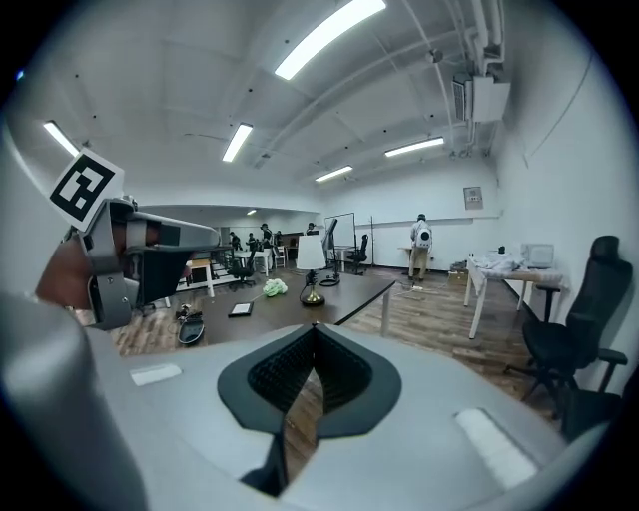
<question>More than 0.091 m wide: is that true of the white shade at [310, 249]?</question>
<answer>Yes.</answer>
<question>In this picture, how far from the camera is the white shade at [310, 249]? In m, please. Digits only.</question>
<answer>0.732</answer>
